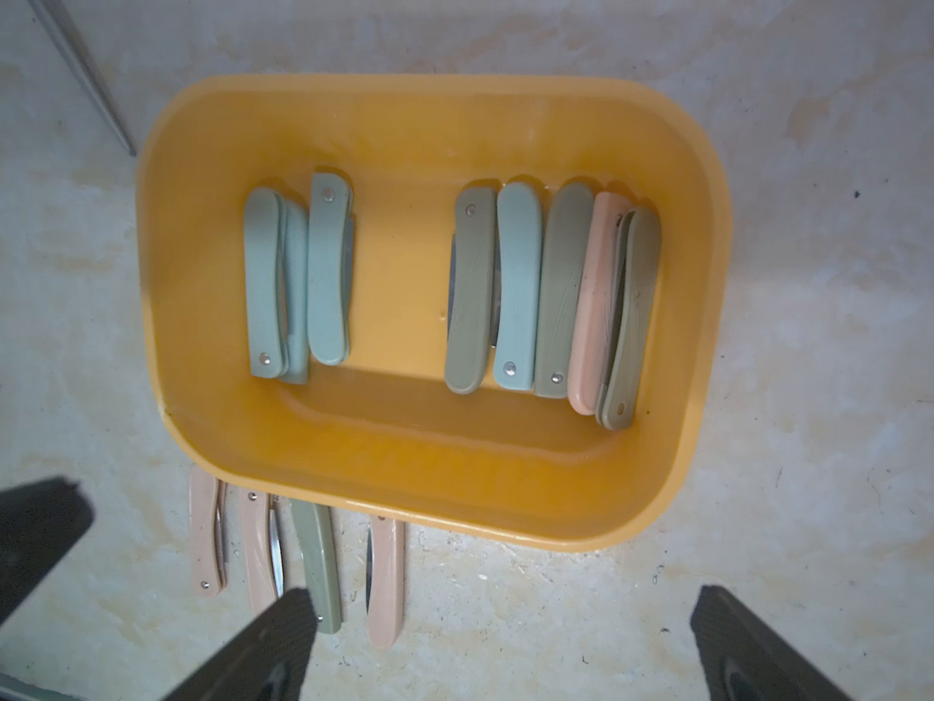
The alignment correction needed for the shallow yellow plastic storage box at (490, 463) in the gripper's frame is 1.1 cm to the left and 5.1 cm down.
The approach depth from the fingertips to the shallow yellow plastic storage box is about 10.4 cm.
